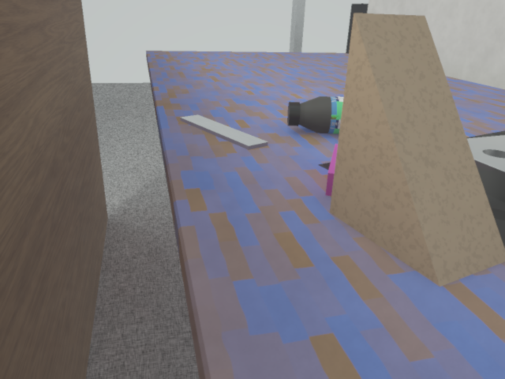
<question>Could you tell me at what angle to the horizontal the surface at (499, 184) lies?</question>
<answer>Around 90°.</answer>
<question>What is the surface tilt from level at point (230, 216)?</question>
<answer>Around 0°.</answer>
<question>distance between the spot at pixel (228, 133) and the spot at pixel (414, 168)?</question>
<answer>Around 11 inches.</answer>
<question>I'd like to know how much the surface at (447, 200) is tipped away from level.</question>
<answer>Around 54°.</answer>
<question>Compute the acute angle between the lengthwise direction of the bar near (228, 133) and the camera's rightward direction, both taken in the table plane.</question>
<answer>Around 51°.</answer>
